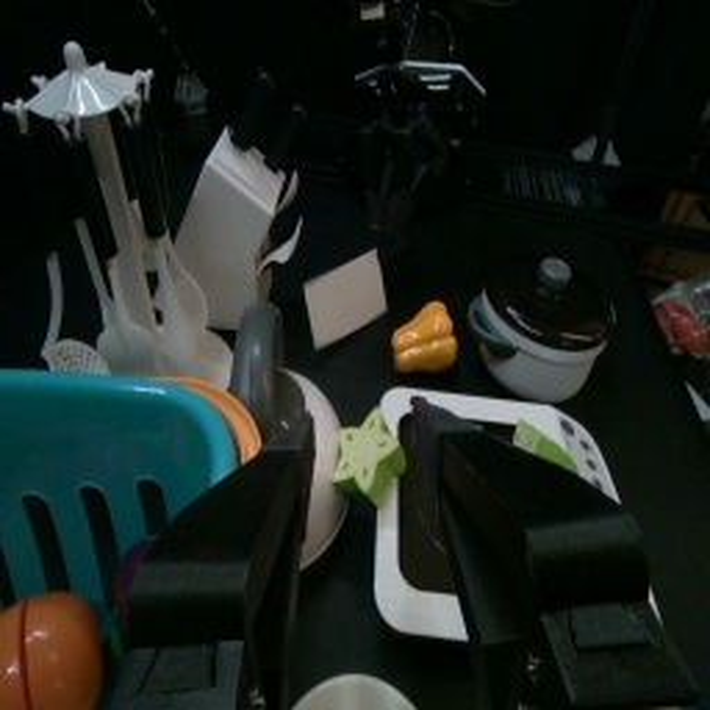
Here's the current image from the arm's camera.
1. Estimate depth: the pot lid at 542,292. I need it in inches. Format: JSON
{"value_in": 17.8}
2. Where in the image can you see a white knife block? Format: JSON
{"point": [239, 181]}
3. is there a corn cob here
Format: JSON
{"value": false}
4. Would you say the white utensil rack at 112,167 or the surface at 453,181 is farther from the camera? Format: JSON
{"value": "surface at 453,181"}
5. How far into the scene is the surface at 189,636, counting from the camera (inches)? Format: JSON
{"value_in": 2.7}
